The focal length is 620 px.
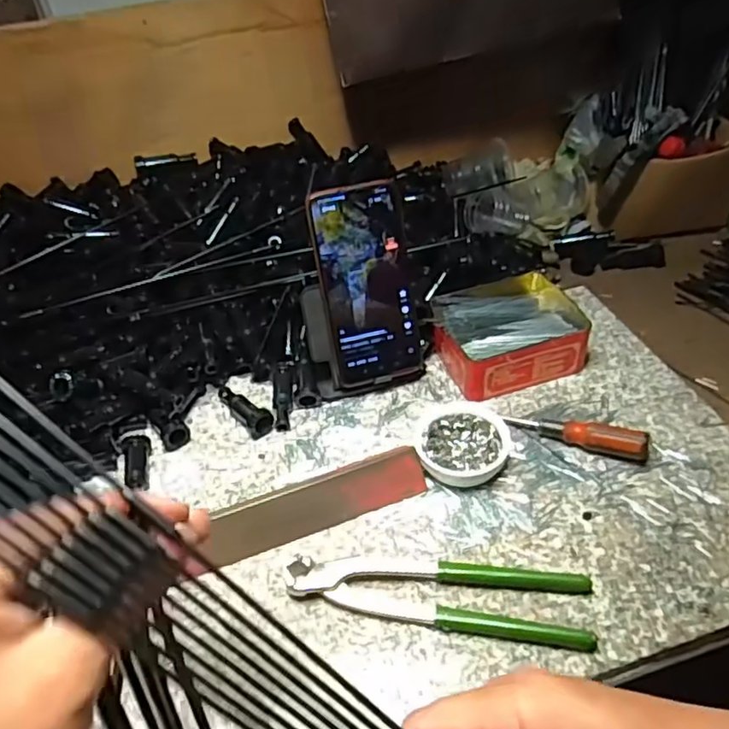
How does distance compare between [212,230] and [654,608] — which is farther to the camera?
[212,230]

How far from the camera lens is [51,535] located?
0.185 meters

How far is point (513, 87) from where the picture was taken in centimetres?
79.6

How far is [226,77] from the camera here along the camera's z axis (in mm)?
674

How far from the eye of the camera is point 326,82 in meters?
0.716

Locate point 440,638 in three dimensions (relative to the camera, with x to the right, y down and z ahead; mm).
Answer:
(49, 177, 399)

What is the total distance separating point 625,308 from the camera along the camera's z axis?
0.680 meters

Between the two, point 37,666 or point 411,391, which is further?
point 411,391

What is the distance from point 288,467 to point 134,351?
0.601 feet

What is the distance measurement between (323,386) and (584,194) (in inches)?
16.60

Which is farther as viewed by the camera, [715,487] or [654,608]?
[715,487]

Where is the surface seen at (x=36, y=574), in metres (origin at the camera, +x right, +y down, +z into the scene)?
(-0.094, 0.060, 0.176)

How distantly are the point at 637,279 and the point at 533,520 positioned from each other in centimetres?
38.2

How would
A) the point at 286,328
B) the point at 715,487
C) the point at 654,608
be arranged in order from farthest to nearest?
the point at 286,328 → the point at 715,487 → the point at 654,608

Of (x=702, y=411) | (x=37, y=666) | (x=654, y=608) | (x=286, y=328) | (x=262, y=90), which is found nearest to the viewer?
(x=37, y=666)

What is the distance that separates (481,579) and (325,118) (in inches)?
21.76

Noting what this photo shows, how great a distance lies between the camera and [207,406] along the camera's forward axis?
580mm

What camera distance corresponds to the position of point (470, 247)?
69.2 centimetres

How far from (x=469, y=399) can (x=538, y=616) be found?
0.656 ft

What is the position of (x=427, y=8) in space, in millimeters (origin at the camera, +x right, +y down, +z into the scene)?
(61, -343, 600)

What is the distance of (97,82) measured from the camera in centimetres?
63.9

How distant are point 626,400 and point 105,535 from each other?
46.8cm

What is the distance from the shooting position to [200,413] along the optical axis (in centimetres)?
57.4
